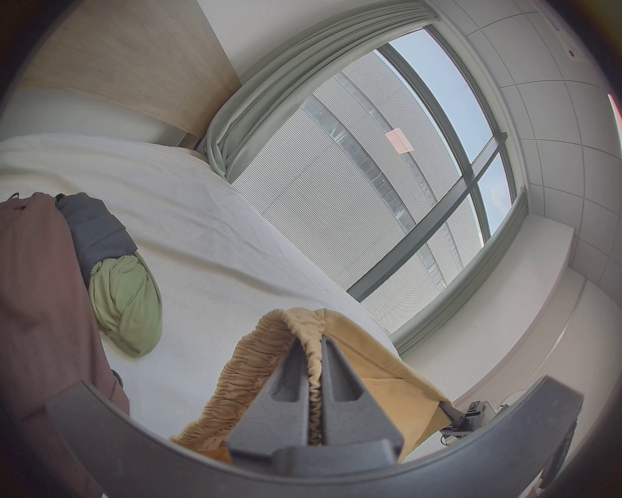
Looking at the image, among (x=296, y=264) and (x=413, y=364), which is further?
(x=413, y=364)

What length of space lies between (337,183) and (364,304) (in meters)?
1.013

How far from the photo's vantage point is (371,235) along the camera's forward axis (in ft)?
4.252

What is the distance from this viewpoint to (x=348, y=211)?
119.7 cm

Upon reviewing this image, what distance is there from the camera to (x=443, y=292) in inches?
55.20

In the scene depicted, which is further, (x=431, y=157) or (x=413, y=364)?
(x=413, y=364)

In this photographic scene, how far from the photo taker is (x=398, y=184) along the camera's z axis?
1169mm

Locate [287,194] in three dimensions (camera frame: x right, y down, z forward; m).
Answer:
(-0.156, -0.372, 1.097)

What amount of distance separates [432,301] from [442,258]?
459 mm

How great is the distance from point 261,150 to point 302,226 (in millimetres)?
584

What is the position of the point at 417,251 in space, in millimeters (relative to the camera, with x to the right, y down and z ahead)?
(914, 18, 1292)

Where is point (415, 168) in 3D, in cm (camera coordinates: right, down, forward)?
(84.2, -64.7, 113.1)

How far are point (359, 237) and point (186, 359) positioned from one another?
1268 mm

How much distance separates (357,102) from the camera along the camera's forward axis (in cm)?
90.5

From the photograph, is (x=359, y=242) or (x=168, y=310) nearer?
(x=168, y=310)

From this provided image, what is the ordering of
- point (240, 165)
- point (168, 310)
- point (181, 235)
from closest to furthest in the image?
point (168, 310), point (181, 235), point (240, 165)

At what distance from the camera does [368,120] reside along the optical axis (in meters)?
0.965

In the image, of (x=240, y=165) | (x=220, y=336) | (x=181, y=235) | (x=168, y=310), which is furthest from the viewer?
(x=240, y=165)

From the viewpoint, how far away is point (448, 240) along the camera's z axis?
130.2cm

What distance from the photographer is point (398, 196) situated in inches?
47.38

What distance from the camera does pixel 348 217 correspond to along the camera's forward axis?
121.3 cm

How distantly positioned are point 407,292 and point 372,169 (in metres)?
1.141

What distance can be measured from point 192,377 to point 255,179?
3.585ft
